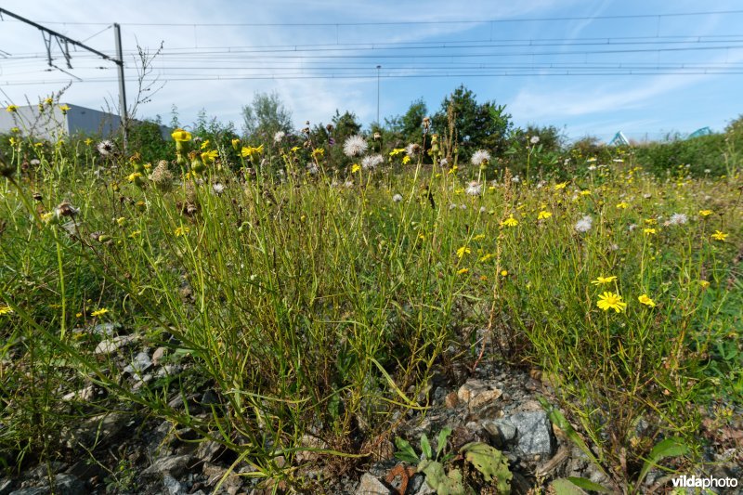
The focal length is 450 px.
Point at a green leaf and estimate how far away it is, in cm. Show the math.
Location: (663, 453)
Edge pixels: (640, 471), (682, 440)
Size in pixels = √((682 − 640)² + (471 − 440)²) = 52 px
Real size ≈ 4.7 cm
Depth = focal length × real size / size in pixels = 450 × 4.7 / 52 = 40.7 cm
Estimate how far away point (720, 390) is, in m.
0.465
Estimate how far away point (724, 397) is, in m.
0.477
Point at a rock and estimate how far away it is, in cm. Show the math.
Location: (169, 465)
Edge pixels: (142, 472), (192, 458)
Size in pixels = √((192 − 142)² + (472 − 458)²) = 52 px
Real size ≈ 5.4 cm
Depth = focal length × real size / size in pixels = 450 × 5.4 / 52 = 46.7 cm
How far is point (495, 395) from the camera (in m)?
0.526
